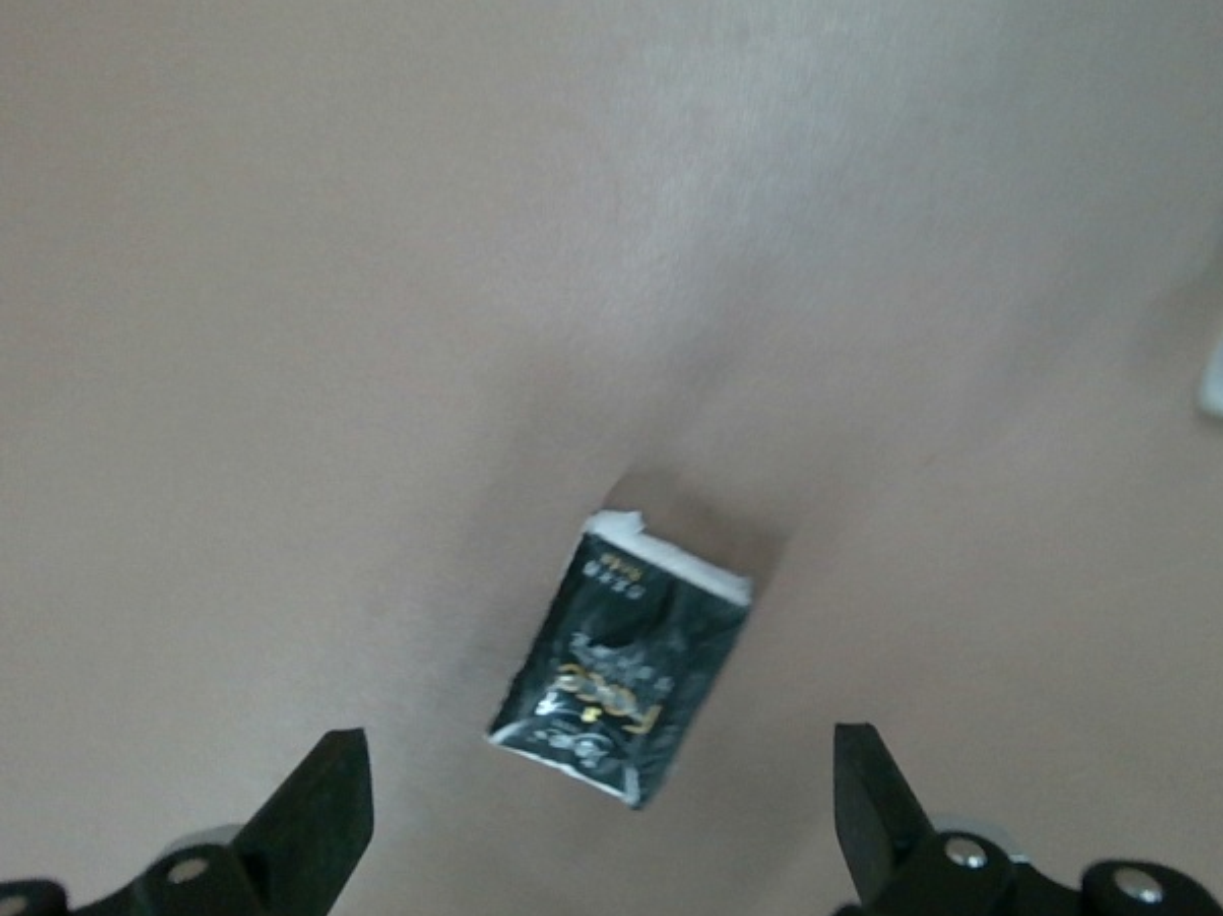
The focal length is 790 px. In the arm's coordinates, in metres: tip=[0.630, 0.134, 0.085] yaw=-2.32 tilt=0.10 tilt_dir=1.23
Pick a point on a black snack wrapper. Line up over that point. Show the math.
Black snack wrapper: at (634, 642)
Going straight down, the gripper lands at: (633, 635)
Error right in the image ≈ 0.001 m
Error up in the image ≈ -0.002 m
Image right, in the arm's axes = (cos(yaw), sin(yaw)) = (cos(-2.32), sin(-2.32)) = (-0.681, -0.732)
Image up, in the arm's axes = (-sin(yaw), cos(yaw)) = (0.732, -0.681)
Move = error right · image right + error up · image up = 0.001 · (-0.681, -0.732) + (-0.002) · (0.732, -0.681) = (-0.002, 0.001) m
Goal = tip + move = (0.630, 0.134) + (-0.002, 0.001) = (0.628, 0.135) m
Distance to move = √((-0.002)² + 0.001²) = 0.002 m
Already lined up (within 0.02 m)? 0.002 < 0.02, so yes
